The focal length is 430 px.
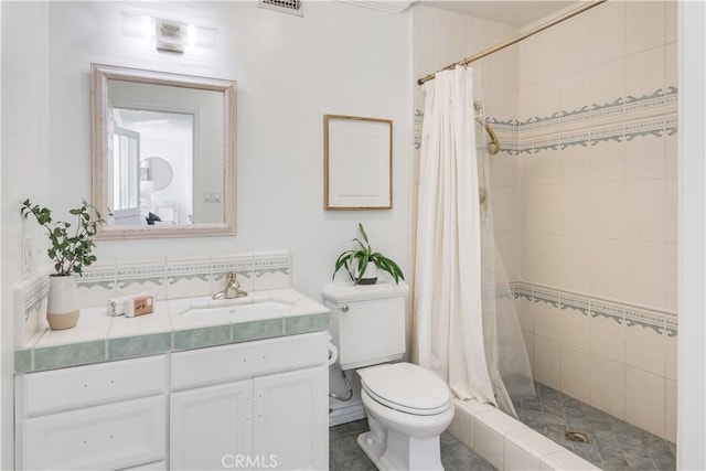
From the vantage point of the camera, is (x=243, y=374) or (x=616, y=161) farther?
(x=616, y=161)

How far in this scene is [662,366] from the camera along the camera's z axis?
7.22 ft

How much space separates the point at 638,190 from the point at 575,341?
3.17 ft

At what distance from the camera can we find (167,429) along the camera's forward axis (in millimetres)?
1589

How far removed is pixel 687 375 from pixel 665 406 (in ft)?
5.03

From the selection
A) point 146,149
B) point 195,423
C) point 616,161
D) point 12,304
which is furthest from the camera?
point 616,161

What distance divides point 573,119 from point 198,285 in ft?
7.78

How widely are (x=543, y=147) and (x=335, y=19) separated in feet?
5.06

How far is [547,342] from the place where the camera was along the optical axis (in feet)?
9.21

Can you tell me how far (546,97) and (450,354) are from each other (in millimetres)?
1767

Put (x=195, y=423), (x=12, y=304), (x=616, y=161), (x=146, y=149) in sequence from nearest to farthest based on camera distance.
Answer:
(x=12, y=304), (x=195, y=423), (x=146, y=149), (x=616, y=161)

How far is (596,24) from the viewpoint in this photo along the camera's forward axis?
250 cm

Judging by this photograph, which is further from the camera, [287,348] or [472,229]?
[472,229]

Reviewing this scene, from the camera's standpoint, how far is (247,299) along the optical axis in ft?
6.79

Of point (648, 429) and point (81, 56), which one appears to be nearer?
point (81, 56)

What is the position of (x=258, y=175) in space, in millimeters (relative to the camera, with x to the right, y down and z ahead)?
(-487, -308, 2219)

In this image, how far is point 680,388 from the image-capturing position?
1.03 meters

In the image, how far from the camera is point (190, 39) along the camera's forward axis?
205 centimetres

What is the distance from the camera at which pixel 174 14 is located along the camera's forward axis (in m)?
2.04

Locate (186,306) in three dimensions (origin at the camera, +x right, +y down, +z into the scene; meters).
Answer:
(-0.75, 0.32, 1.93)

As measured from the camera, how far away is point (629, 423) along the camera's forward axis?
2.34 metres

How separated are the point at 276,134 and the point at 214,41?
1.72 ft

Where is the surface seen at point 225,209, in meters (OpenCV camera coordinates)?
(-0.63, -0.13, 2.13)
